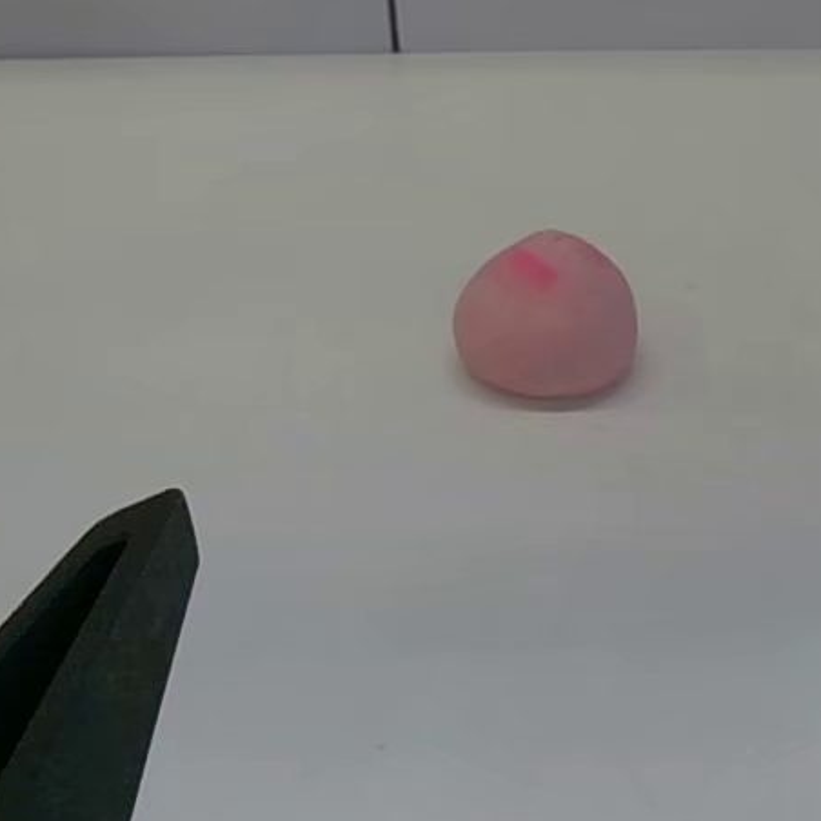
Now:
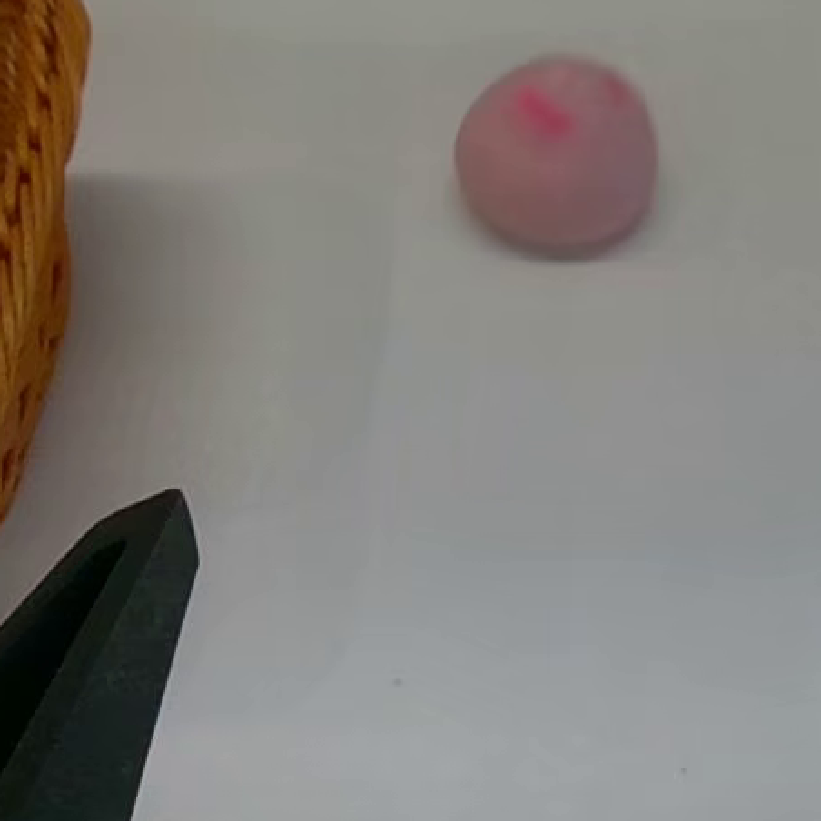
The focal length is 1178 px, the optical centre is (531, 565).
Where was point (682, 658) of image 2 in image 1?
[683, 729]
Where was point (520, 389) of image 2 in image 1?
[511, 505]
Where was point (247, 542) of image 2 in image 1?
[226, 630]
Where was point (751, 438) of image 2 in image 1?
[743, 542]
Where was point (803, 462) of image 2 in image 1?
[798, 561]
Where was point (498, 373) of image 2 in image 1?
[489, 492]
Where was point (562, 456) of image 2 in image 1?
[553, 558]
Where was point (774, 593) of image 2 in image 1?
[778, 670]
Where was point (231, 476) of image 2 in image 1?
[215, 576]
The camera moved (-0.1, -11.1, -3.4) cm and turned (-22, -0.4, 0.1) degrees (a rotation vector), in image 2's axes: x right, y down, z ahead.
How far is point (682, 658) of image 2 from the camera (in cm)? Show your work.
In image 1: (683, 729)
Lens distortion: small
Without the rotation = (683, 729) rotated by (22, 0.4, -0.1) degrees = (695, 269)
Disparity in y = 269 - 658 = -389 px
Pixels from centre = 269 - 565 = -296 px
Depth = (focal length × move down - pixels from centre × move ahead) / disparity = (1178 × (-11.1) - (-296) × (-3.4)) / (-389) = (-13075.8 - 1006.4) / (-389) = -14082.2 / (-389) = 36.2 cm
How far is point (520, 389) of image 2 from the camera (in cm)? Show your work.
In image 1: (511, 505)
Lens distortion: small
Without the rotation = (511, 505) rotated by (22, 0.4, -0.1) degrees = (517, 18)
Disparity in y = 18 - 389 = -371 px
Pixels from centre = 18 - 565 = -547 px
Depth = (focal length × move down - pixels from centre × move ahead) / disparity = (1178 × (-11.1) - (-547) × (-3.4)) / (-371) = (-13075.8 - 1859.8) / (-371) = -14935.6 / (-371) = 40.3 cm
